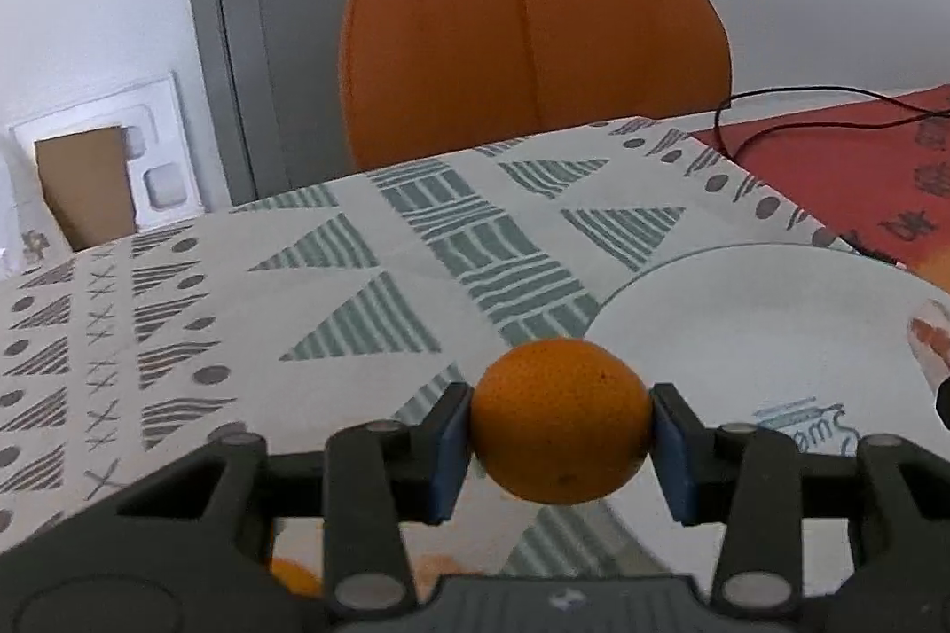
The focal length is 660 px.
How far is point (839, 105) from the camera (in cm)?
61.3
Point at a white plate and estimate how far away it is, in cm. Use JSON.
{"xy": [785, 336], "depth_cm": 29.9}
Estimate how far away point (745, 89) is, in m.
1.124
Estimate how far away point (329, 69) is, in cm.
153.5
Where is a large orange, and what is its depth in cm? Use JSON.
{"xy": [559, 427], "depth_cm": 12.8}
